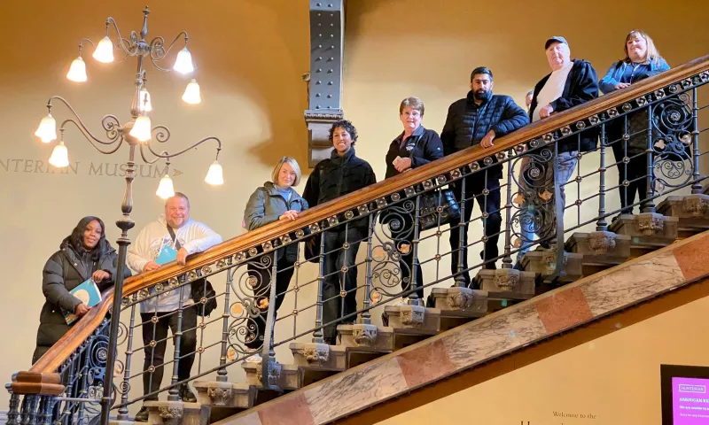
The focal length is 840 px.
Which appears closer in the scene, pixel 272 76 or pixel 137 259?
pixel 137 259

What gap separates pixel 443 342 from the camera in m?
4.73

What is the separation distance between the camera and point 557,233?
4645 mm

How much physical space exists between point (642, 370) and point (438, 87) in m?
3.31

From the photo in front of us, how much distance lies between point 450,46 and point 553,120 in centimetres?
263

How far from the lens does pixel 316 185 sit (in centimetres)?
549

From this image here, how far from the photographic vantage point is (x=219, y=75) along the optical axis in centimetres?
737

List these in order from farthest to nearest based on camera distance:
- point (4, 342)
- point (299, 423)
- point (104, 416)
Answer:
point (4, 342), point (299, 423), point (104, 416)

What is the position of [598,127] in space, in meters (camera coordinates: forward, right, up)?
(5.01, 1.45, 0.51)

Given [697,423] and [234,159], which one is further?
[234,159]

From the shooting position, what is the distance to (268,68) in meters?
7.35

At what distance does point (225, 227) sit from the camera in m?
7.15

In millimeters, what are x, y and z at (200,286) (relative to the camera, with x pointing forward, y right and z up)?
(5250, -958, -461)

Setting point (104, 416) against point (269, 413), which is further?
point (269, 413)

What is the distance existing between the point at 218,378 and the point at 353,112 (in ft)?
10.2

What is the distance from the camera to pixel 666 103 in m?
4.98

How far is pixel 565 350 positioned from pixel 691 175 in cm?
127

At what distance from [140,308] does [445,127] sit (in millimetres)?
2234

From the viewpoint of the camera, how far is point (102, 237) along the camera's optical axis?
18.5 feet

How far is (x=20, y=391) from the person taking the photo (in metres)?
4.19

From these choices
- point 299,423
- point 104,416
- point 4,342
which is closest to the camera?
point 104,416

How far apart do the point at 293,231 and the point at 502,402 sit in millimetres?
1558

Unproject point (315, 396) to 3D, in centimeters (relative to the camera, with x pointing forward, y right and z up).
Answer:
(468, -21, -102)
